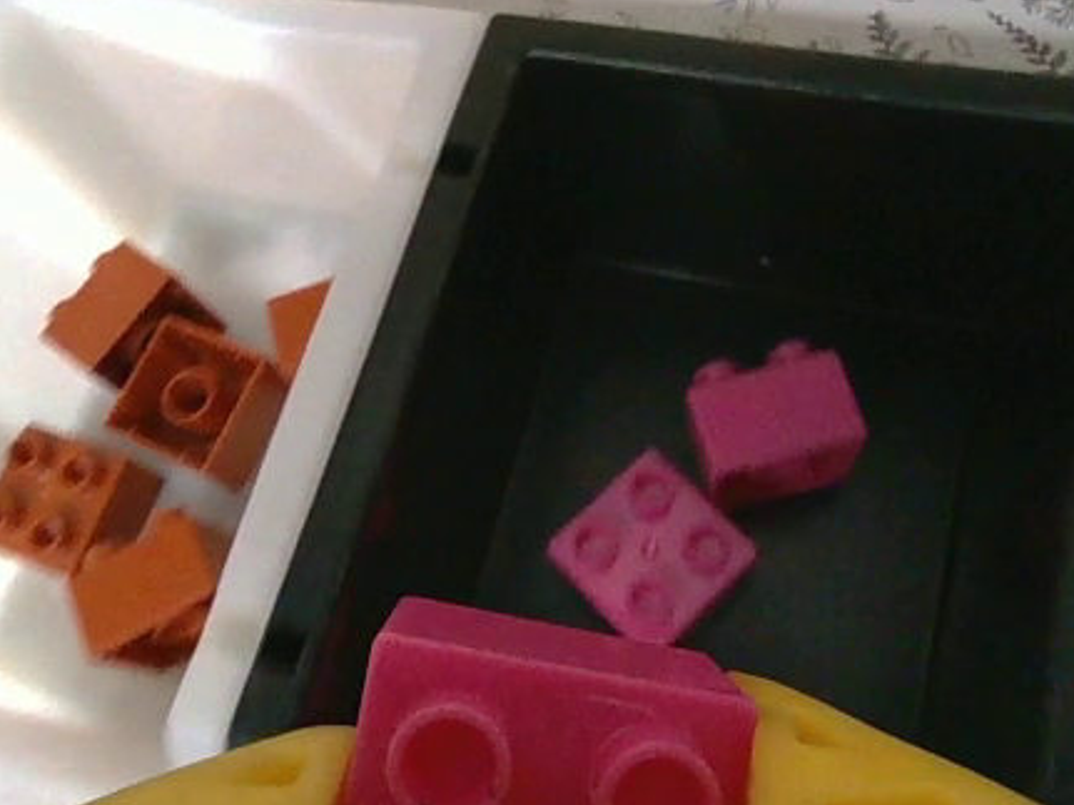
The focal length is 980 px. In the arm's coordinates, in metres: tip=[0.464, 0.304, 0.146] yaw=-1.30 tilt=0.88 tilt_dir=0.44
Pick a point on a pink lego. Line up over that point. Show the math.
Pink lego: at (532, 786)
Spot straight below the gripper: (515, 758)
Gap right in the image ≈ 0.006 m
Gap up in the image ≈ -0.003 m
Image right, in the arm's axes = (cos(yaw), sin(yaw)) = (cos(-1.30), sin(-1.30)) = (0.267, -0.964)
Image up, in the arm's axes = (-sin(yaw), cos(yaw)) = (0.964, 0.267)
Move = gap right × image right + gap up × image up = 0.006 × (0.267, -0.964) + (-0.003) × (0.964, 0.267) = (-0.001, -0.007) m
Goal = tip + move = (0.464, 0.304) + (-0.001, -0.007) = (0.463, 0.297) m
Distance to move = √((-0.001)² + (-0.007)²) = 0.007 m
Lined up before the move (within 0.02 m)? 0.007 < 0.02, so yes
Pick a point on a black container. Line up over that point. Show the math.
Black container: at (895, 614)
Spot straight below the gripper: (515, 758)
Gap right in the image ≈ 0.059 m
Gap up in the image ≈ 0.034 m
Image right, in the arm's axes = (cos(yaw), sin(yaw)) = (cos(-1.30), sin(-1.30)) = (0.267, -0.964)
Image up, in the arm's axes = (-sin(yaw), cos(yaw)) = (0.964, 0.267)
Move = gap right × image right + gap up × image up = 0.059 × (0.267, -0.964) + 0.034 × (0.964, 0.267) = (0.049, -0.048) m
Goal = tip + move = (0.464, 0.304) + (0.049, -0.048) = (0.513, 0.256) m
Distance to move = √(0.049² + (-0.048)²) = 0.069 m
Lined up before the move (within 0.02 m)? 0.069 ≥ 0.02, so no
